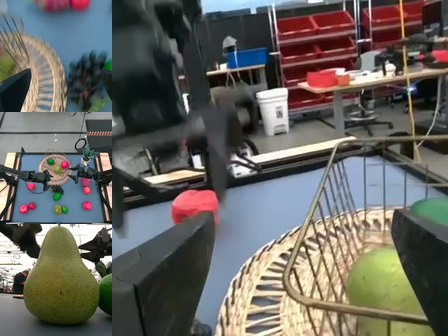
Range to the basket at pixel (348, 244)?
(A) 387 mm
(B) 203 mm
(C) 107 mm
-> A
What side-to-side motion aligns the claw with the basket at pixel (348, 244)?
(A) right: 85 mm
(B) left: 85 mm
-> A
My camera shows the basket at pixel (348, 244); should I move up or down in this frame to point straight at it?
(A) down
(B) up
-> A
